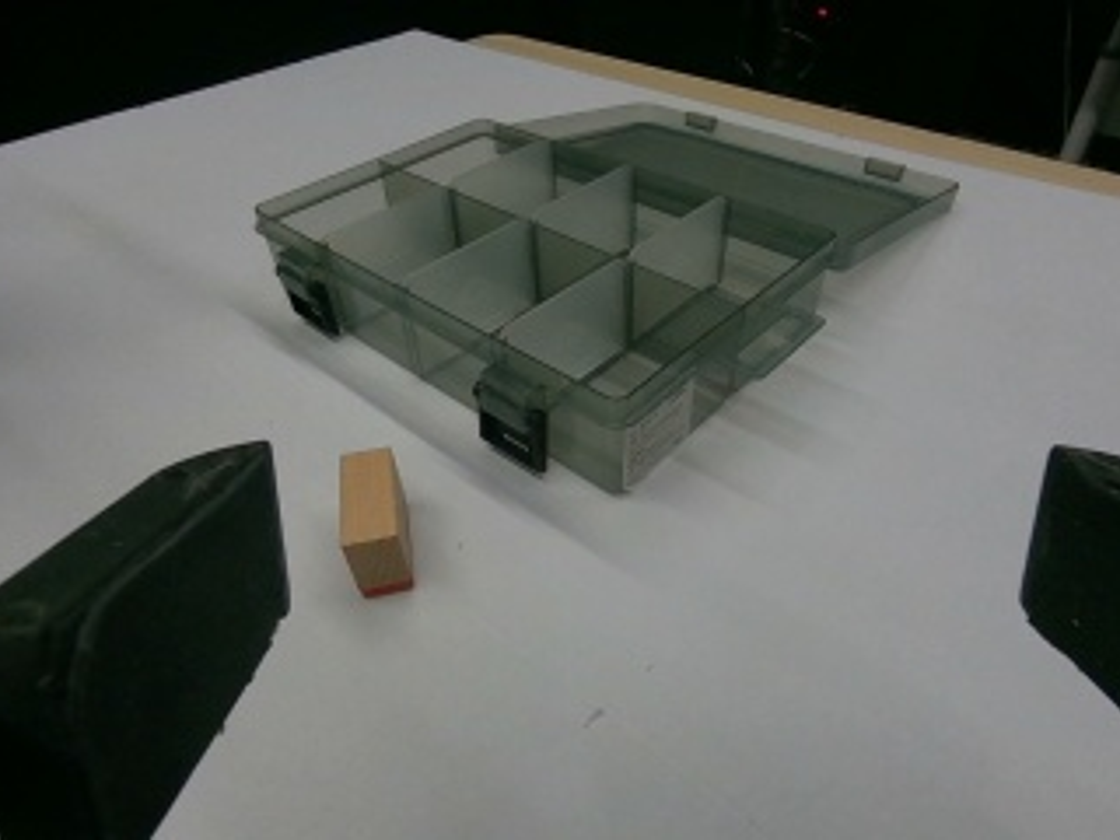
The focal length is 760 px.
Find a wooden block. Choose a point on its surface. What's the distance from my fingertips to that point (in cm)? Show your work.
Where the fingertips would meet: pixel (642, 477), depth ~ 11.2 cm
Wooden block: pixel (376, 512), depth ~ 20.3 cm
Ahead = object depth - fingertip depth = 20.3 - 11.2 = 9.1 cm
Right of the fingertips ~ -6.4 cm
Down from the fingertips ~ 1.6 cm
Distance = sqrt(ahead**2 + right**2 + down**2) = sqrt(9.1**2 + (-6.4)**2 + 1.6**2) = 11.2 cm
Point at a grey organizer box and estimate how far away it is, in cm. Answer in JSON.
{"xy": [631, 218], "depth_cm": 34.1}
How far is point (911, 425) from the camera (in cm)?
26.1
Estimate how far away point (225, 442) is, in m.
0.26
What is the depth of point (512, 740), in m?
0.18
